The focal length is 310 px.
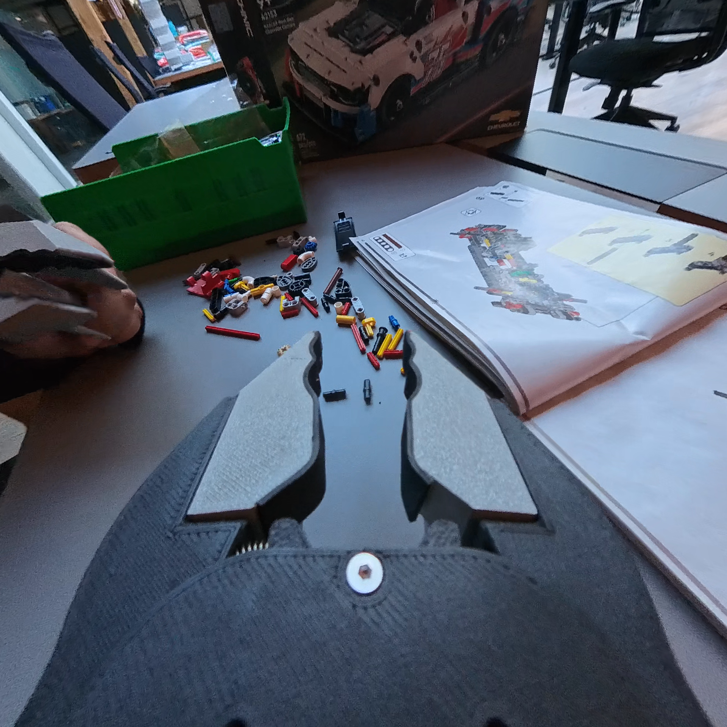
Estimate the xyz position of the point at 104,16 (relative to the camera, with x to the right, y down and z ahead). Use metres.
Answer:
(-3.380, -4.537, 3.984)

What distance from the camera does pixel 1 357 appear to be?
26.5 cm

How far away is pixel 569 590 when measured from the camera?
0.169ft

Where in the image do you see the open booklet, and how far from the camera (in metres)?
(551, 283), 0.227 metres

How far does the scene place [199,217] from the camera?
0.375m

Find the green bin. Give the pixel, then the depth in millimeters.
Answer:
(177,204), 359 millimeters

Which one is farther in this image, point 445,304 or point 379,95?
point 379,95

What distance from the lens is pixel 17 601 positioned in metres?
0.167

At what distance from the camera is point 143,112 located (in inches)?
38.31

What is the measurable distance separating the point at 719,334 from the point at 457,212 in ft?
0.776

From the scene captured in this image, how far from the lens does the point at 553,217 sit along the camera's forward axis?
0.284 meters

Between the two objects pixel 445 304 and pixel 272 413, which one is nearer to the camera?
pixel 272 413

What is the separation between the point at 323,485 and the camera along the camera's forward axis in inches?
2.98

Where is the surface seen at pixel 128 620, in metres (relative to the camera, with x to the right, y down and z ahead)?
(-0.036, 0.040, 0.047)

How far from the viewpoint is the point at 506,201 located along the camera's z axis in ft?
1.065

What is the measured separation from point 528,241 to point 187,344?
0.323m

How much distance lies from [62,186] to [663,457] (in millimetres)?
5646

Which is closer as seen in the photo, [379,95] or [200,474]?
[200,474]

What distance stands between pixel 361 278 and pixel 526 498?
10.46 inches
